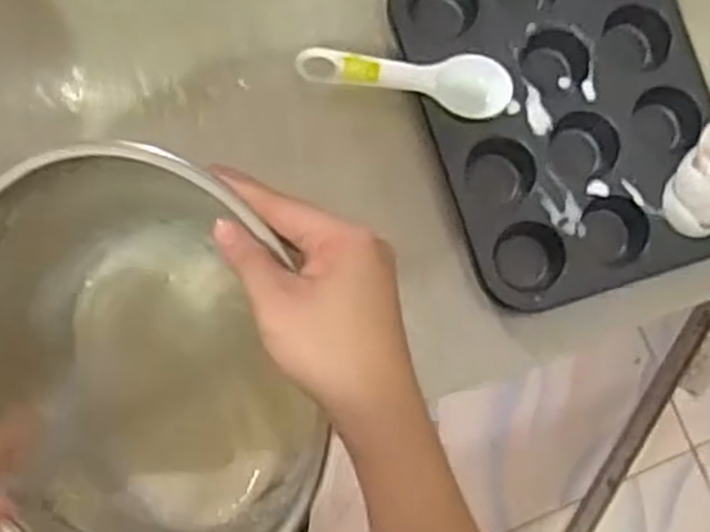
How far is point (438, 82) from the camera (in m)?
0.558
